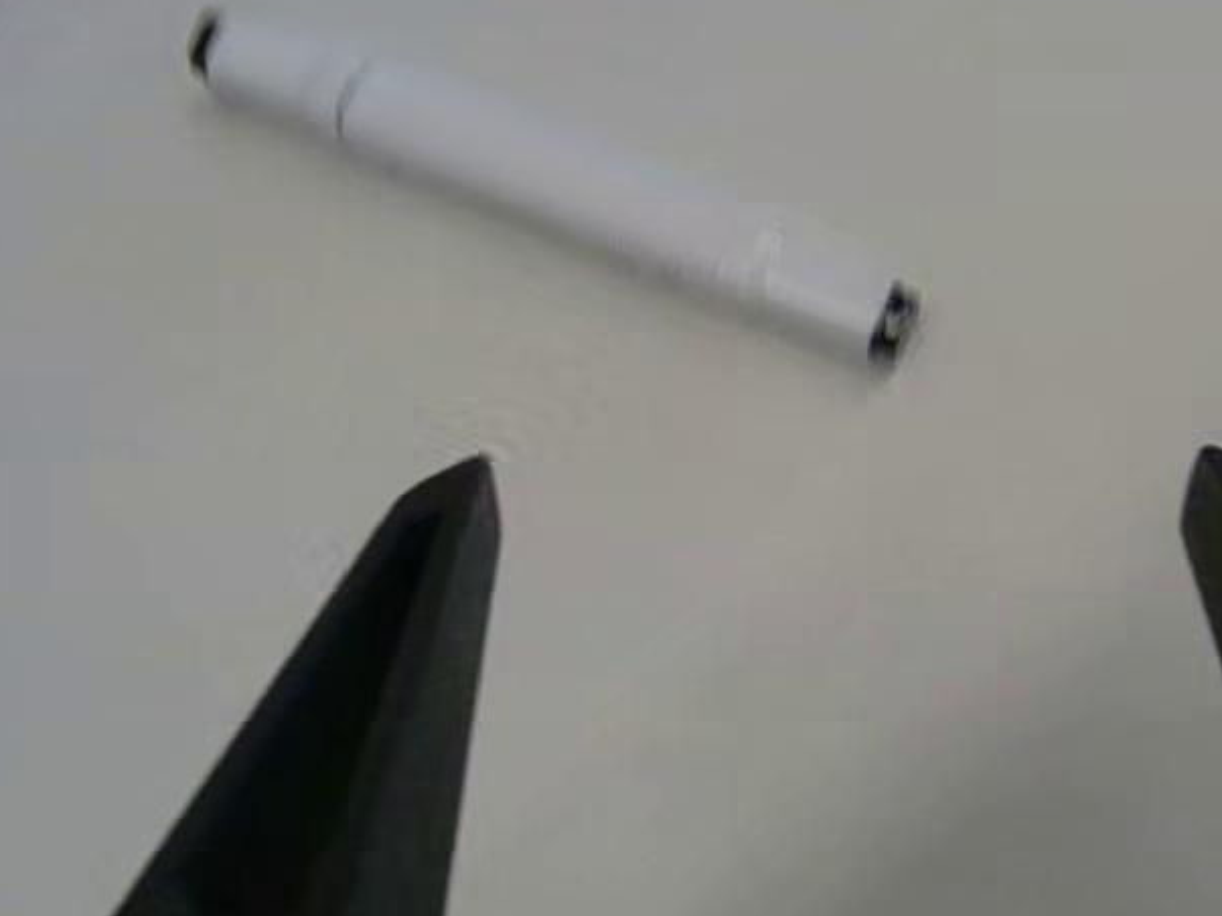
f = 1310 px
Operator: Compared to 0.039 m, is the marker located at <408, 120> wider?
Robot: no
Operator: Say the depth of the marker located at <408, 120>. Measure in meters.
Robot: 0.265 m
